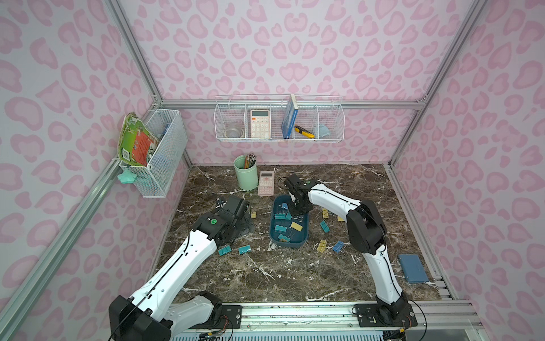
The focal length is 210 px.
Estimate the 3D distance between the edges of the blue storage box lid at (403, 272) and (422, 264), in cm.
9.3
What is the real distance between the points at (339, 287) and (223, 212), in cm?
54.6
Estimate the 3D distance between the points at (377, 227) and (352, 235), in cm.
7.3
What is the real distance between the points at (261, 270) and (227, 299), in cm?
15.9
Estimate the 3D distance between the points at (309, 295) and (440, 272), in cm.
57.4
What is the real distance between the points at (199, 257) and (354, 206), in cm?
42.4
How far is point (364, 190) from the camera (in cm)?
111.2
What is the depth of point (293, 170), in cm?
120.4
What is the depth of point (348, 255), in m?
0.892
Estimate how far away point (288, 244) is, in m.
0.911
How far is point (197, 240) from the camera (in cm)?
49.0
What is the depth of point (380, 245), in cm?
60.3
